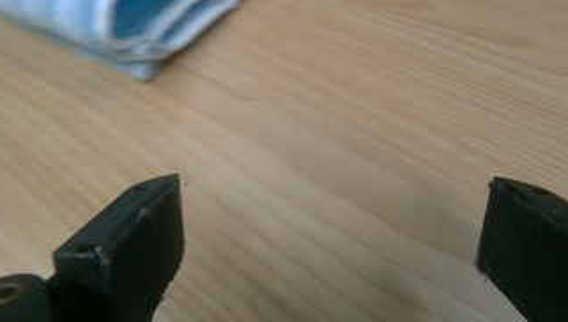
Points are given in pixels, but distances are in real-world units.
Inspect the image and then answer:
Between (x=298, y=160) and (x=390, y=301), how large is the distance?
0.06 m

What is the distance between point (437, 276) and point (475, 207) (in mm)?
30

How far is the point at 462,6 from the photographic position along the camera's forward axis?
19.1 cm

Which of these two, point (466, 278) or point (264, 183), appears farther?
point (264, 183)

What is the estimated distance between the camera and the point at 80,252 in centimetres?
6.3

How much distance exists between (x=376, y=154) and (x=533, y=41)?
0.324 ft

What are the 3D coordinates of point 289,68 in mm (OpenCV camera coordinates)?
(3, -42, 175)

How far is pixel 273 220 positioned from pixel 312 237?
15mm

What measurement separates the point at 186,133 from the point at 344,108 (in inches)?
2.59

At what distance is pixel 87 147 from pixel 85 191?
0.068ft

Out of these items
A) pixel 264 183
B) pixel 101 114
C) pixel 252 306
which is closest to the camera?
pixel 252 306

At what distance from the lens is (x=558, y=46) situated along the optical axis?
0.570ft

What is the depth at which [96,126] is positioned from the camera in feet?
0.54

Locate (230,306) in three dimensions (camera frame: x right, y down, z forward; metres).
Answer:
(-0.017, 0.048, 0.123)

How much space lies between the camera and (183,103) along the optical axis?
0.549ft

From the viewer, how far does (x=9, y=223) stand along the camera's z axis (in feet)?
0.47

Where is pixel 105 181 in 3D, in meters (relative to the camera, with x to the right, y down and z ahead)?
(-0.069, 0.008, 0.150)

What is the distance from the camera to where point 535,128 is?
0.15 meters

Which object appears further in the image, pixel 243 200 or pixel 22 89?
pixel 22 89

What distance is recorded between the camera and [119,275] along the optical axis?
2.63 inches

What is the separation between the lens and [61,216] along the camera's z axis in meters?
0.14

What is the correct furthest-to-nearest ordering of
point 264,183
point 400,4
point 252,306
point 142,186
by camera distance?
1. point 400,4
2. point 264,183
3. point 252,306
4. point 142,186
